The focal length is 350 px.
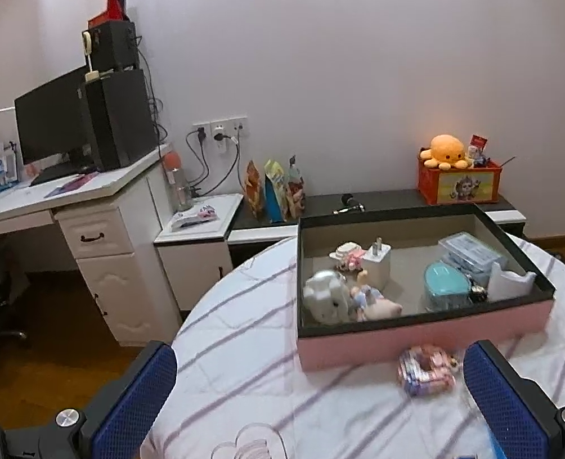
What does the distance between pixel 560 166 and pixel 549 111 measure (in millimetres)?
315

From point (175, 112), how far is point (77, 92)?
0.48 meters

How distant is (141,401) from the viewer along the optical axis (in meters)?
0.08

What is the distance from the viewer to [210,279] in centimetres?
135.3

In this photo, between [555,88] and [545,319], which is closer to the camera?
[545,319]

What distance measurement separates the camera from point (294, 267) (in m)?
0.50

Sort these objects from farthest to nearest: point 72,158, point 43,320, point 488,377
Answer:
point 43,320 > point 72,158 > point 488,377

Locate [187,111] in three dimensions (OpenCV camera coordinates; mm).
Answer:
(-428, -520, 1432)

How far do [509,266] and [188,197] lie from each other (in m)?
1.35

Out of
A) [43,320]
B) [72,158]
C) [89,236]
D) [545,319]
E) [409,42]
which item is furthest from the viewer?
[43,320]

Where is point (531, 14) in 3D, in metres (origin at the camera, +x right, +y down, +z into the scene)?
(1.095, -1.010, 1.046)

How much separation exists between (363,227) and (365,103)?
1024 mm

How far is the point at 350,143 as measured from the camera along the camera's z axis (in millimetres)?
1440

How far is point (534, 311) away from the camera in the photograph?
0.29 metres

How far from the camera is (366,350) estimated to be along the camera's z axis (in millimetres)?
312

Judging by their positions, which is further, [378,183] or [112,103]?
[378,183]

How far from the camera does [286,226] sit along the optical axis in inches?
51.46

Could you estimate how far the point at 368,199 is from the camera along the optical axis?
1435mm

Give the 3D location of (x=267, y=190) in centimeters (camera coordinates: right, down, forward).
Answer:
(-5.7, -14.8, 131.2)

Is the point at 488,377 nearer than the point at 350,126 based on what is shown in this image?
Yes

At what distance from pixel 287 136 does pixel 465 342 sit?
1.27 metres

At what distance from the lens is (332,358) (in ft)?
1.04

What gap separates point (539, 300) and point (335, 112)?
1244 mm
